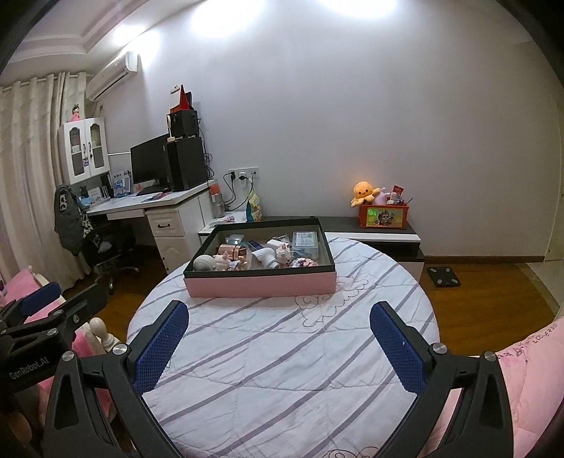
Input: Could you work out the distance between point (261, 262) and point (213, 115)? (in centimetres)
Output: approx. 149 cm
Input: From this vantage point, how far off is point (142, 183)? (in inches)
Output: approx. 70 in
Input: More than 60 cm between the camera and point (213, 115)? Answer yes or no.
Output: yes
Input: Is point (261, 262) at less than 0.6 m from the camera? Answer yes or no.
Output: yes
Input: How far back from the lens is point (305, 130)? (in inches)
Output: approx. 53 in
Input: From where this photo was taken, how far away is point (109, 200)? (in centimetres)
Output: approx. 176 cm
